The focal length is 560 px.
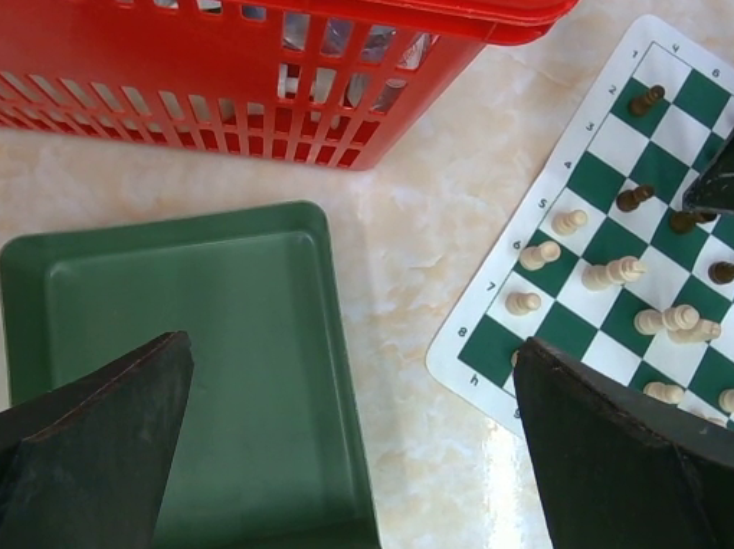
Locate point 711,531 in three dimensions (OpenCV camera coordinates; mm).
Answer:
(42, 31, 69)

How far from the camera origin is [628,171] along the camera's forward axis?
1.385 ft

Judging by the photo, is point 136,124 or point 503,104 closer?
point 136,124

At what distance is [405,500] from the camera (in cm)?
36.1

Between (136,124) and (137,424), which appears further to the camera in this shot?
(136,124)

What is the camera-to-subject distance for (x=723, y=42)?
454 millimetres

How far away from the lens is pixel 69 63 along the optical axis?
0.817 ft

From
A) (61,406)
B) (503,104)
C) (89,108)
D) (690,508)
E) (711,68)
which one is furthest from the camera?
(711,68)

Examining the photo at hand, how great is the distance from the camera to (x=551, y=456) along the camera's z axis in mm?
122

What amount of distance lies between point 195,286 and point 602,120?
0.321 metres

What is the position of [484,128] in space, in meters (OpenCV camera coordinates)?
(0.085, -0.106, 0.414)

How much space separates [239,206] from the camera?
37.9cm

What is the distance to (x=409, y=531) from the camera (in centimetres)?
35.8

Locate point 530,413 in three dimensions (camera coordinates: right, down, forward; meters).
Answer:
(0.040, 0.034, 0.138)

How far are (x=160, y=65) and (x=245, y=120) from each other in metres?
0.063

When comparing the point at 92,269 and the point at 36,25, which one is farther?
the point at 92,269

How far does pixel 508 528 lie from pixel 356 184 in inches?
9.86

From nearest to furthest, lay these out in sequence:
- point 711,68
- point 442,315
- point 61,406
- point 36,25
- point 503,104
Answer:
1. point 61,406
2. point 36,25
3. point 442,315
4. point 503,104
5. point 711,68

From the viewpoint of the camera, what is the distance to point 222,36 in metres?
0.214

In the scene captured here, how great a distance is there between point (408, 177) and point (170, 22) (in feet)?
0.721

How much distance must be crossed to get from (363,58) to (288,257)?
0.583 ft

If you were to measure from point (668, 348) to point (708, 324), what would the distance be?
0.039 metres

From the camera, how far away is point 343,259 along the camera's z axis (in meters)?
0.382
